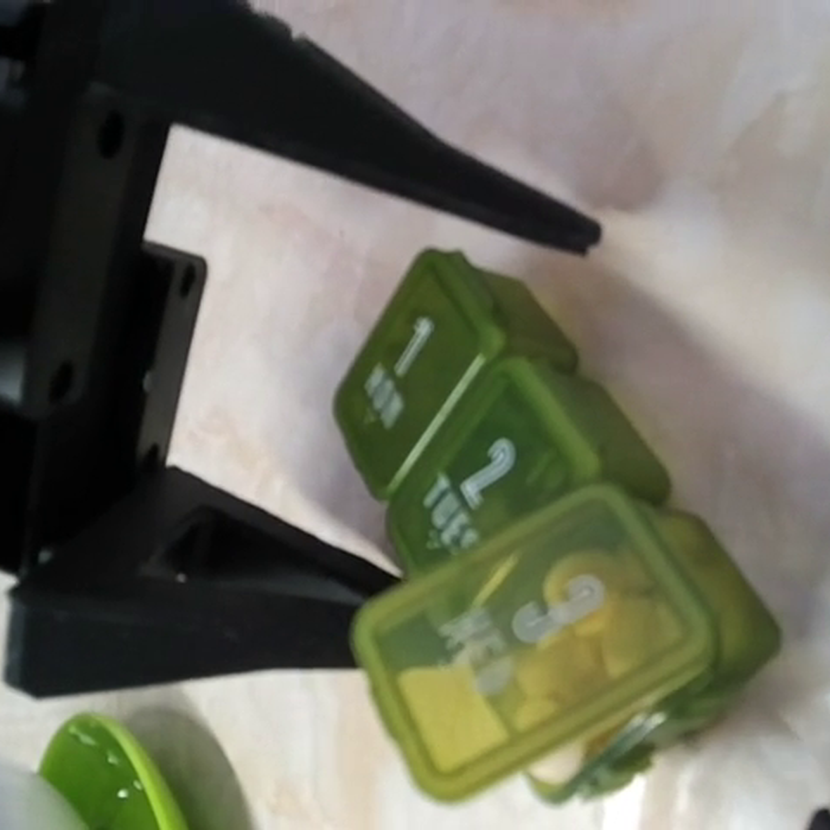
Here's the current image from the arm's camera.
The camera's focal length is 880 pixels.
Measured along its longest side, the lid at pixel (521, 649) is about 4.0 centimeters.
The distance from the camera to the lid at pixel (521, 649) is 10.3 centimeters.
